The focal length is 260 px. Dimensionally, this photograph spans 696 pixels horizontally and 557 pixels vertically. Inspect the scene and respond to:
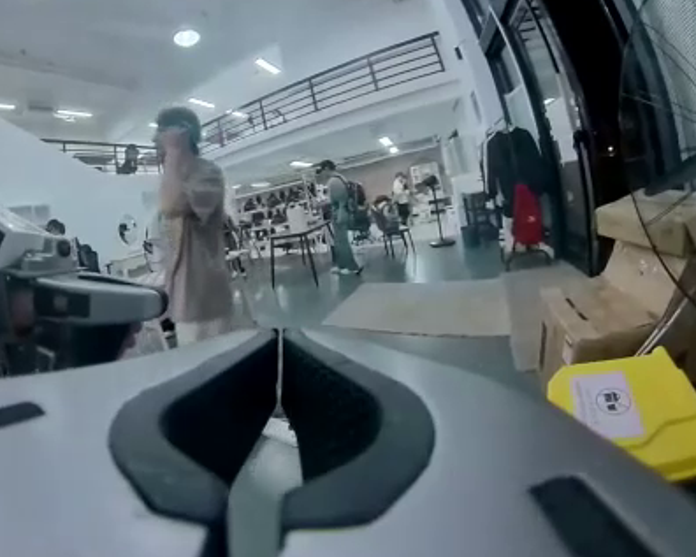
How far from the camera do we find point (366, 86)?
392.0cm

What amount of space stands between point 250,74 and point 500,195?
16.320 feet

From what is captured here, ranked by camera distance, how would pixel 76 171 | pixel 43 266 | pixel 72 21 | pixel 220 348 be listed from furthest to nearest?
1. pixel 76 171
2. pixel 72 21
3. pixel 43 266
4. pixel 220 348

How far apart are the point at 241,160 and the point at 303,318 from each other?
4.024 metres

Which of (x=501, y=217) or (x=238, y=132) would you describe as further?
(x=238, y=132)

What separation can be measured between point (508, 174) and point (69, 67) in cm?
707.0

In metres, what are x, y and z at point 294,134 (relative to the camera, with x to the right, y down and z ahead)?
(-0.951, -2.728, 4.490)

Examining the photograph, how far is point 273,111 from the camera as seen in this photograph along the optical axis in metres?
4.386

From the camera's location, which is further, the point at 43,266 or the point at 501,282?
the point at 501,282

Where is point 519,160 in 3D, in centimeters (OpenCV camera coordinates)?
(171.9, -102.1, 230.9)

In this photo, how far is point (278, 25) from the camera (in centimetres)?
336.5

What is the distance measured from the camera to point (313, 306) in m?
2.897

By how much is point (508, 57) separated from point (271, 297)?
4.100 m

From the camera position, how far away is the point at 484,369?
60.31 inches

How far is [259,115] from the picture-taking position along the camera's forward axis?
14.646 feet

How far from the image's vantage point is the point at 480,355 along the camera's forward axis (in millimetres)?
1660

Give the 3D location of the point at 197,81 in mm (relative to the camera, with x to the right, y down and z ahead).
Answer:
(-3095, -4114, 3996)

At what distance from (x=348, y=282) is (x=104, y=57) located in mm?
5831

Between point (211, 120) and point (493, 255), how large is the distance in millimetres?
5938

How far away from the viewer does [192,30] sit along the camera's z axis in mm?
2783

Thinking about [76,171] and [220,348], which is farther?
[76,171]

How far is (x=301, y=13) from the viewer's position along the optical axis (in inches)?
127.25

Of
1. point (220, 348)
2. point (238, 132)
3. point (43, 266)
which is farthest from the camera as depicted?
point (238, 132)
